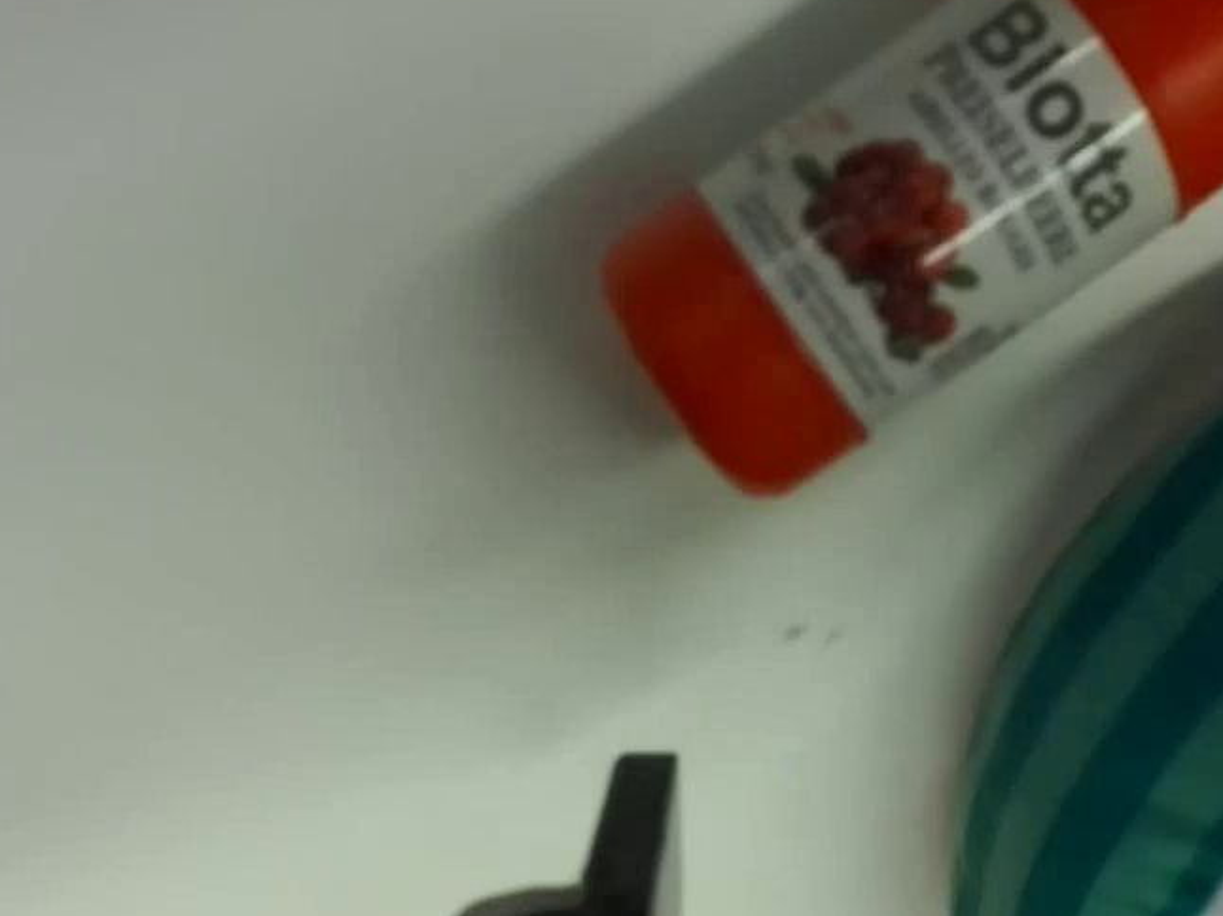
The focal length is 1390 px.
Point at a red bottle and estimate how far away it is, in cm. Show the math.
Pixel: (1114, 70)
Endpoints: (927, 18), (1105, 266)
Size in pixels = sqrt((1105 - 927)^2 + (266 - 18)^2) = 305 px
Physical size: about 2.9 cm
Distance = focal length * physical size / size in pixels = 1390 * 2.9 / 305 = 13.2 cm
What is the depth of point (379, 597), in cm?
17.3
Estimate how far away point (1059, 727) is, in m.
0.162
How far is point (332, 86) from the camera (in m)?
0.145
